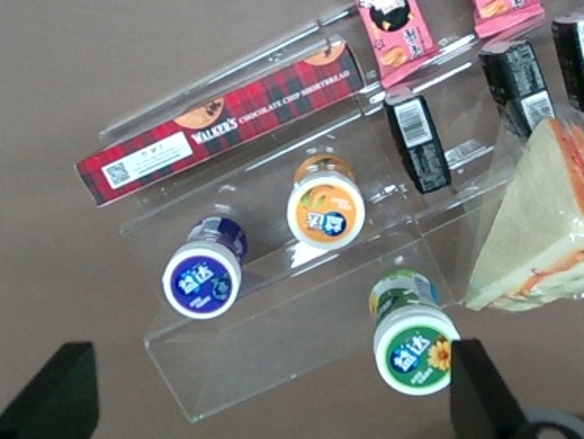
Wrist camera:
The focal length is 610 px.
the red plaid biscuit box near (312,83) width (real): 1.5 inches
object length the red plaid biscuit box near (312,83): 9.3 inches
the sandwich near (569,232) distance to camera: 13.5 inches
